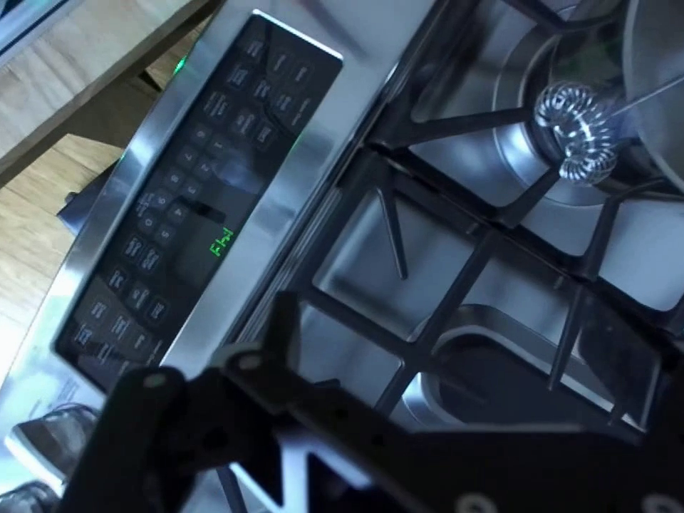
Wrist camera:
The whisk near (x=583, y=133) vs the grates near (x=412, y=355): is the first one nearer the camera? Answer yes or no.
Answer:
Yes
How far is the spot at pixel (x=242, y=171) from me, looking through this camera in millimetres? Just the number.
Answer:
381
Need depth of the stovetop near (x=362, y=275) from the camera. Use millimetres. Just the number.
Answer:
374
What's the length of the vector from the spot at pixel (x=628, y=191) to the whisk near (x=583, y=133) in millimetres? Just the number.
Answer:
109
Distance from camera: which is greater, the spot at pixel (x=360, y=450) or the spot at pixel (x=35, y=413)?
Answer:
spot at pixel (x=35, y=413)
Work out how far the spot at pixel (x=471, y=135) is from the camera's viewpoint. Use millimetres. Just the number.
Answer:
390
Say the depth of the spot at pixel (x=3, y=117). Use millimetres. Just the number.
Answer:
545
